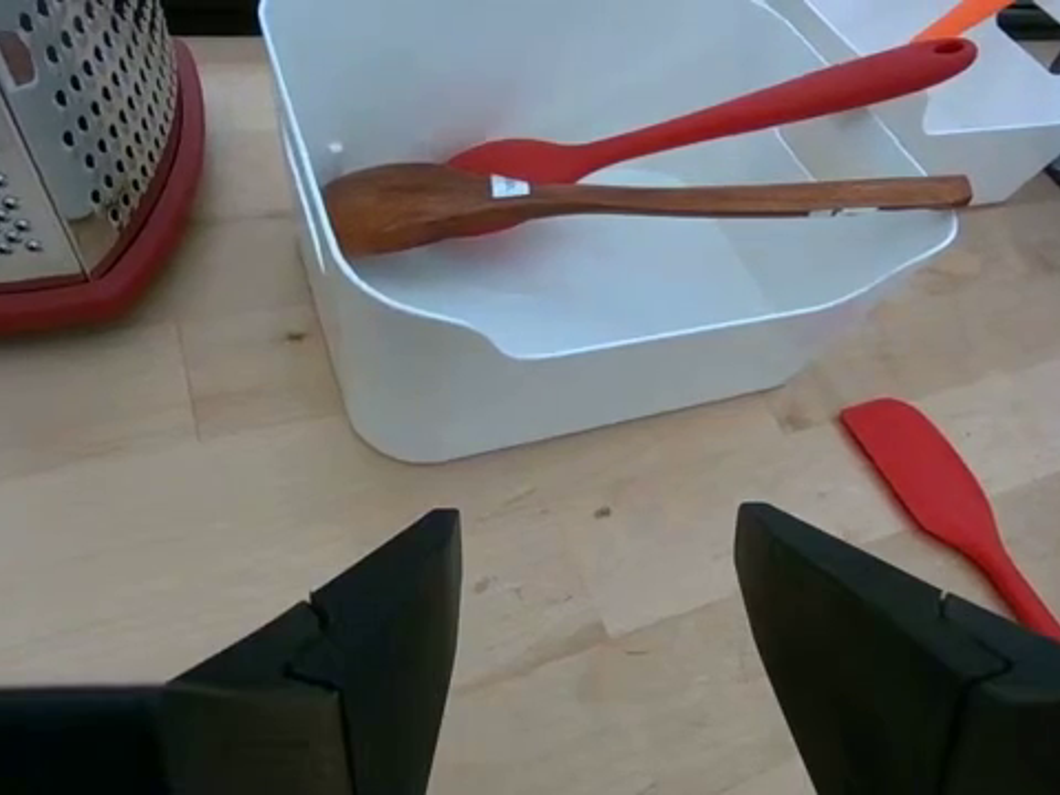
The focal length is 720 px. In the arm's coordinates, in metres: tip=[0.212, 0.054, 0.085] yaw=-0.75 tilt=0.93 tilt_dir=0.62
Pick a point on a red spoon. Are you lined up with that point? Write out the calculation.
Red spoon: at (721, 122)
Where the gripper would land if it went straight down: (472, 669)
Offset right in the picture ≈ 0.065 m
Offset up in the picture ≈ 0.163 m
Picture right, in the arm's axes = (cos(yaw), sin(yaw)) = (cos(-0.75), sin(-0.75)) = (0.732, -0.682)
Picture up, in the arm's axes = (-sin(yaw), cos(yaw)) = (0.682, 0.732)
Move = offset right × picture right + offset up × picture up = 0.065 × (0.732, -0.682) + 0.163 × (0.682, 0.732) = (0.159, 0.075) m
New position = tip + move = (0.212, 0.054) + (0.159, 0.075) = (0.371, 0.129) m
Length of the move = √(0.159² + 0.075²) = 0.176 m
Lined up (within 0.02 m)? 0.176 ≥ 0.02, so no
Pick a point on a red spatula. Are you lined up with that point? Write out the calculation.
Red spatula: at (941, 497)
Where the gripper would land if it went straight down: (472, 669)
Offset right in the picture ≈ 0.173 m
Offset up in the picture ≈ 0.068 m
Picture right, in the arm's axes = (cos(yaw), sin(yaw)) = (cos(-0.75), sin(-0.75)) = (0.732, -0.682)
Picture up, in the arm's axes = (-sin(yaw), cos(yaw)) = (0.682, 0.732)
Move = offset right × picture right + offset up × picture up = 0.173 × (0.732, -0.682) + 0.068 × (0.682, 0.732) = (0.173, -0.068) m
New position = tip + move = (0.212, 0.054) + (0.173, -0.068) = (0.385, -0.014) m
Length of the move = √(0.173² + (-0.068)²) = 0.186 m
Lined up (within 0.02 m)? 0.186 ≥ 0.02, so no
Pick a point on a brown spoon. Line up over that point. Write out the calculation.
Brown spoon: at (632, 199)
Where the gripper would land if it went straight down: (472, 669)
Offset right in the picture ≈ 0.040 m
Offset up in the picture ≈ 0.143 m
Picture right, in the arm's axes = (cos(yaw), sin(yaw)) = (cos(-0.75), sin(-0.75)) = (0.732, -0.682)
Picture up, in the arm's axes = (-sin(yaw), cos(yaw)) = (0.682, 0.732)
Move = offset right × picture right + offset up × picture up = 0.040 × (0.732, -0.682) + 0.143 × (0.682, 0.732) = (0.127, 0.077) m
New position = tip + move = (0.212, 0.054) + (0.127, 0.077) = (0.339, 0.131) m
Length of the move = √(0.127² + 0.077²) = 0.149 m
Lined up to begin with (within 0.02 m)? 0.149 ≥ 0.02, so no
